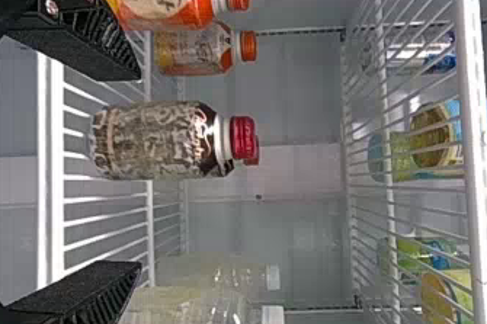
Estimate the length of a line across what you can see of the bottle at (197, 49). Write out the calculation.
Real span ≈ 12.9 cm
Edge pixels: (154, 56), (256, 42)
Apparent span = √((256 − 154)² + (56 − 42)²) = 103 px
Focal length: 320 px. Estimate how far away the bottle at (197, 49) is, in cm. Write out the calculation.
Distance = focal length × real span ÷ apparent span = 320 × 12.9 ÷ 103 = 40.1 cm
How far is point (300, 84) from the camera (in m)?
0.55
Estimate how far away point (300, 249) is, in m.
0.55
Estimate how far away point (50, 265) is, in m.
0.20
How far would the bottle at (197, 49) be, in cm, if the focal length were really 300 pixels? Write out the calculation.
Distance = focal length × real span ÷ apparent span = 300 × 12.9 ÷ 103 = 37.6 cm
